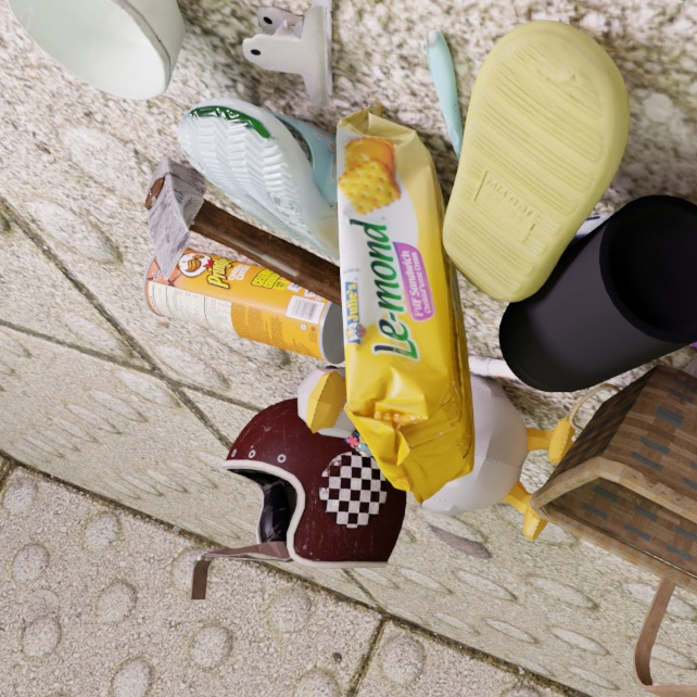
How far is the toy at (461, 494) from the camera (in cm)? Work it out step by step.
Opposite edges: (297, 388), (558, 463)
True size across the line of sight ≈ 26.6 cm
Size in pixels = sqrt((558 - 297)^2 + (463 - 388)^2) = 272 px
Focal length ≈ 1000 px
Distance = focal length * true size / size in pixels = 1000 * 26.6 / 272 = 97.8 cm
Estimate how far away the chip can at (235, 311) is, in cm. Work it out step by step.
Opposite edges: (147, 272), (342, 329)
True size across the line of sight ≈ 20.0 cm
Size in pixels = sqrt((342 - 147)^2 + (329 - 272)^2) = 203 px
Distance = focal length * true size / size in pixels = 1000 * 20.0 / 203 = 98.5 cm
